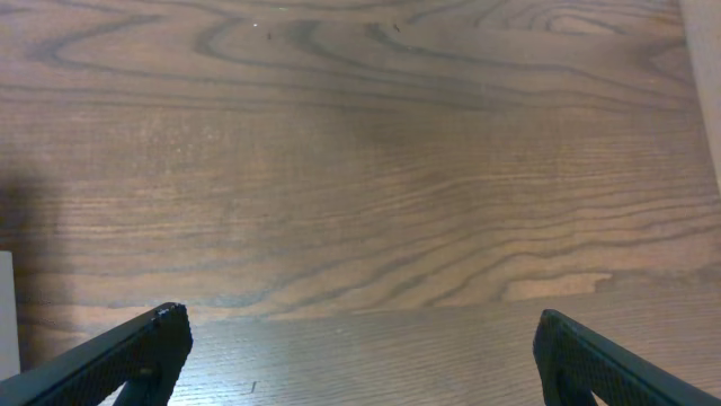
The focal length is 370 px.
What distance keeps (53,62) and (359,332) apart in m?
0.36

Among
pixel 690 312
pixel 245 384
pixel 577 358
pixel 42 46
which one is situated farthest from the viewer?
pixel 690 312

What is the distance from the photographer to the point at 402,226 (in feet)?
1.14

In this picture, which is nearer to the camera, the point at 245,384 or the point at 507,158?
the point at 245,384

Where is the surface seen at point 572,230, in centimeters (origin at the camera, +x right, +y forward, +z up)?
(22.2, 37.3, -3.0)

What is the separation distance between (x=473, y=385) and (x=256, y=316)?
0.678 feet

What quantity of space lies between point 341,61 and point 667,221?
0.39 meters

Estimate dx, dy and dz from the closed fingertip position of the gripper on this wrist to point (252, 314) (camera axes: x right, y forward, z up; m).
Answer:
(-0.090, 0.220, -0.062)

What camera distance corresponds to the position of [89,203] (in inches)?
12.21

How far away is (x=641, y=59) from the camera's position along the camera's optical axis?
16.66 inches

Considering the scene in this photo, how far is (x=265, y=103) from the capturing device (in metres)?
0.35

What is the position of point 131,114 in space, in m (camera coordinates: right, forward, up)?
(-0.204, 0.327, 0.078)

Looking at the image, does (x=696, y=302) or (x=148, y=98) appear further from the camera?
(x=696, y=302)

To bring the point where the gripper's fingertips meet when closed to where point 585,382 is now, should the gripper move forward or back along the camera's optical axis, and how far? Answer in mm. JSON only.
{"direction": "back", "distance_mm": 20}

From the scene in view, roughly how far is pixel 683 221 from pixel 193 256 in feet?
1.66

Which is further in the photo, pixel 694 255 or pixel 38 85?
pixel 694 255

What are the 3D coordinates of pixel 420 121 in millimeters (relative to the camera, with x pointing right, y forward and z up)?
(64, 368, 81)

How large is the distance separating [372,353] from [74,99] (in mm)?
348

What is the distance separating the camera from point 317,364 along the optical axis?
12.44 inches

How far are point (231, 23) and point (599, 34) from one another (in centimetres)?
41.0

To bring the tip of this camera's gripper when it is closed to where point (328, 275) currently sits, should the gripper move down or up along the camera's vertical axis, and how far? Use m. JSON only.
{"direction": "down", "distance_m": 0.032}

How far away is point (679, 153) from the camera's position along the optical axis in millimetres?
409

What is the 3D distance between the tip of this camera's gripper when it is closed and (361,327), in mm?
244

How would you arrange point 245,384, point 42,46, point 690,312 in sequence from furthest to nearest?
1. point 690,312
2. point 42,46
3. point 245,384

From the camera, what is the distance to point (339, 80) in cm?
36.2

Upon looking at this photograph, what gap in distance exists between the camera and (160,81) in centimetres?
33.6

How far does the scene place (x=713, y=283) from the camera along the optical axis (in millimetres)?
387
